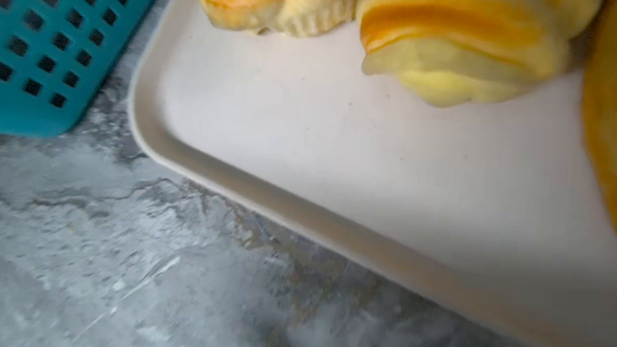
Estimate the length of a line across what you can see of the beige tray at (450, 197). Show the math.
Real size ≈ 8.2 cm
Edges: (460, 313), (580, 74)
Size in the image = √((580 - 460)² + (313 - 74)²) = 267 px
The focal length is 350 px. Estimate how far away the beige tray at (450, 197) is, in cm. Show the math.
Depth = focal length × real size / size in the image = 350 × 8.2 / 267 = 10.7 cm
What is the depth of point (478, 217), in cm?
11.5
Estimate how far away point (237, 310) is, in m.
0.135
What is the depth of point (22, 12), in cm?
13.8
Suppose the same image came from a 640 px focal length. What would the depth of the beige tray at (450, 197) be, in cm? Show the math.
Depth = focal length × real size / size in the image = 640 × 8.2 / 267 = 19.7 cm
